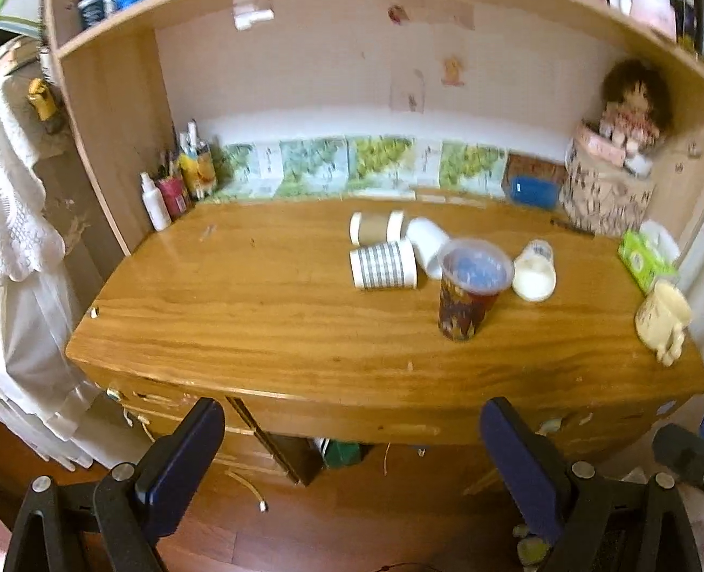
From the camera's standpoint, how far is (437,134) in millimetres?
649

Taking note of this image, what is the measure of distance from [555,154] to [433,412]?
64.7cm

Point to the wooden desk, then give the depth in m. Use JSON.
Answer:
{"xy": [251, 315], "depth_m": 0.448}

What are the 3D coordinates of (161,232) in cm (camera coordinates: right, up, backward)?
(-40.7, 12.0, -62.5)

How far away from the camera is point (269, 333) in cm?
42.5

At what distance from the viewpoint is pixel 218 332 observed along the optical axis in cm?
42.9

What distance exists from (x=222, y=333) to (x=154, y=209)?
375mm

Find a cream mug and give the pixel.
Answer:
[664, 313]

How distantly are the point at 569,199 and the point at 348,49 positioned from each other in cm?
57.7

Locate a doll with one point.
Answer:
(633, 120)

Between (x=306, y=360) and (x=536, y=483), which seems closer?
(x=536, y=483)

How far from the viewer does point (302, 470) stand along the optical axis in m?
0.79

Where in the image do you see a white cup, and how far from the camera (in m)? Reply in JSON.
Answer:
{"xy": [426, 237], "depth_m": 0.482}

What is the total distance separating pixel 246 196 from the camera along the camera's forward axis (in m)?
0.70

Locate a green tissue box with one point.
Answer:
(645, 261)

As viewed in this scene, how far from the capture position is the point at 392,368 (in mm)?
383

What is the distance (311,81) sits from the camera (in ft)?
1.94

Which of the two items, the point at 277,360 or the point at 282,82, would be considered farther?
the point at 282,82

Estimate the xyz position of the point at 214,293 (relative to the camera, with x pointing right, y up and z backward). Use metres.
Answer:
(-0.210, -0.010, -0.482)

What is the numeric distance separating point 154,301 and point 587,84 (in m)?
0.95

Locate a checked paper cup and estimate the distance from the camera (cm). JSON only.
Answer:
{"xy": [383, 267], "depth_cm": 44.0}

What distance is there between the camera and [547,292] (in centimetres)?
43.4

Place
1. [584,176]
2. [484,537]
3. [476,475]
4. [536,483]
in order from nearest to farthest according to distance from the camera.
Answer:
[536,483] → [584,176] → [484,537] → [476,475]
